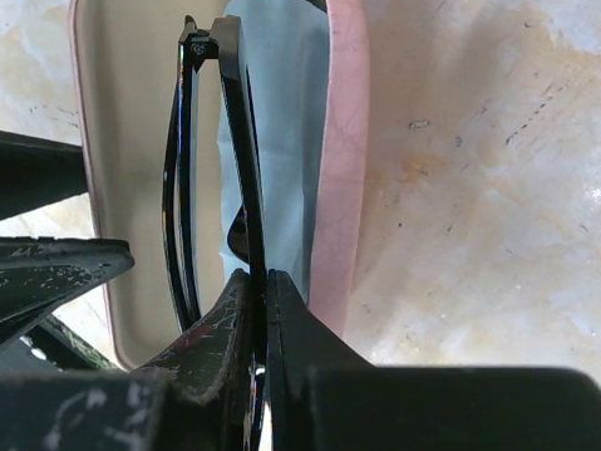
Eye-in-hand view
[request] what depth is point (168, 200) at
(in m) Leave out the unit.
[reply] 0.129
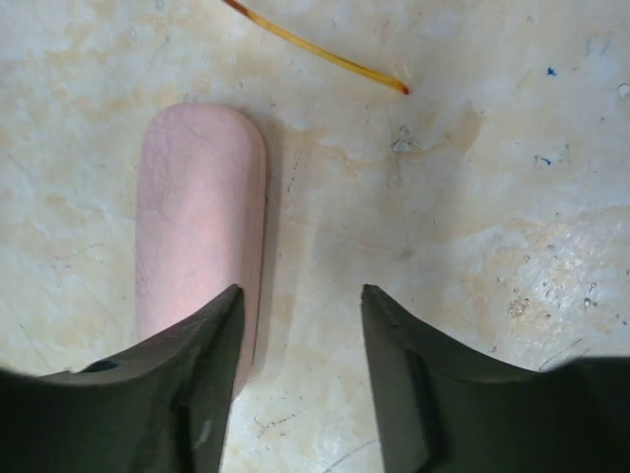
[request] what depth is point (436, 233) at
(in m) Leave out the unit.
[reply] 0.175
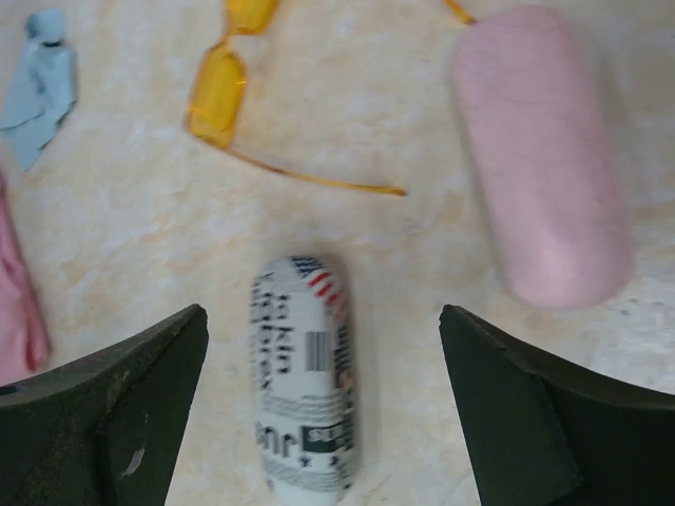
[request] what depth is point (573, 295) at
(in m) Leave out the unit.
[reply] 0.195
